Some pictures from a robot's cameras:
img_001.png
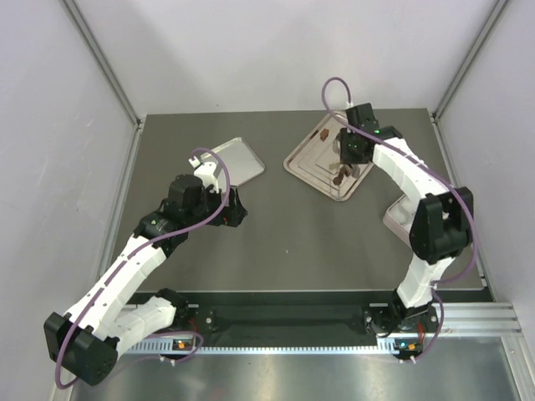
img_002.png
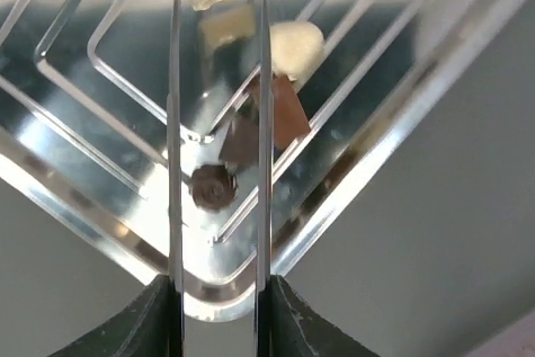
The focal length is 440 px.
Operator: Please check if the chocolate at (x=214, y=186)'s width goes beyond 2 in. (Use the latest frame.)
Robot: Nope
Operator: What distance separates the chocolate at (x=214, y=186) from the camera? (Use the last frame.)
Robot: 10.0 in
